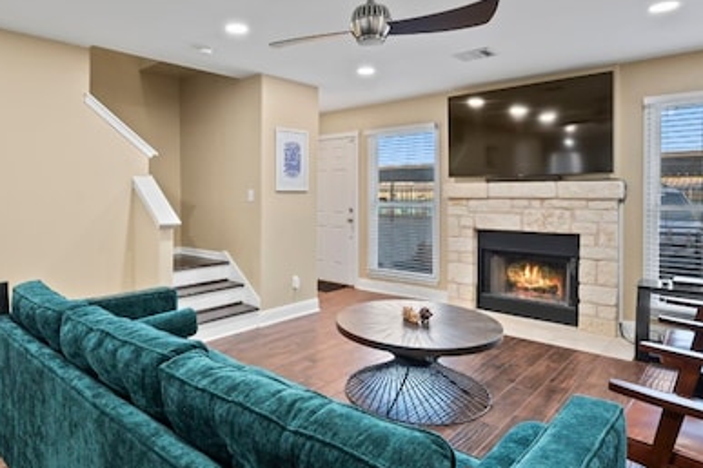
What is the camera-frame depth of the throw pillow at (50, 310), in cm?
198.5
